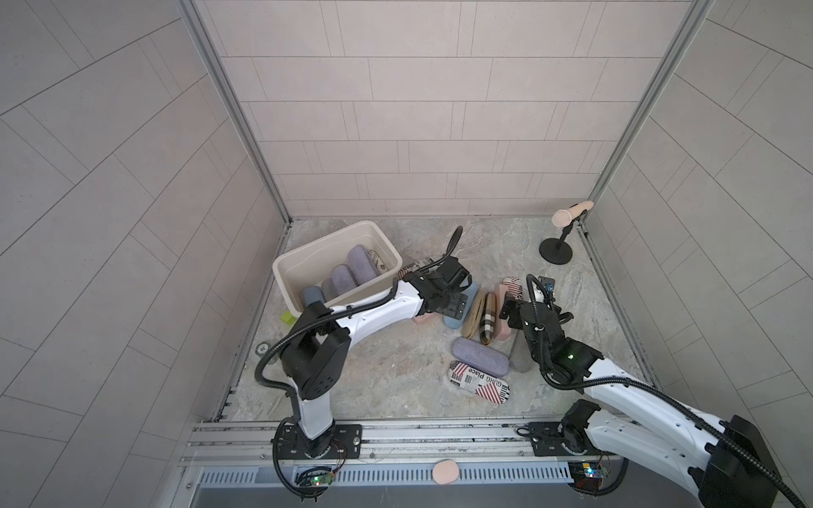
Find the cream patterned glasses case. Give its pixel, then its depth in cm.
(379, 266), 99.2 cm
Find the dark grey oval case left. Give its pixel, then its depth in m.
(329, 290), 0.975 m
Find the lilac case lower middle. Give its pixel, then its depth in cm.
(344, 281), 94.5 cm
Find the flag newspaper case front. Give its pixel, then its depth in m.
(492, 389), 0.792 m
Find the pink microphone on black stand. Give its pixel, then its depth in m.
(558, 252), 1.102 m
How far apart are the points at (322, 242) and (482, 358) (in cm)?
55.6
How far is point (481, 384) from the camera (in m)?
0.800
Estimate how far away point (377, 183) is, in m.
1.150
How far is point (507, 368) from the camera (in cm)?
83.6
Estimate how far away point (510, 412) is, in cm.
78.9
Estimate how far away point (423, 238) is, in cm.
117.1
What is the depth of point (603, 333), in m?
0.921
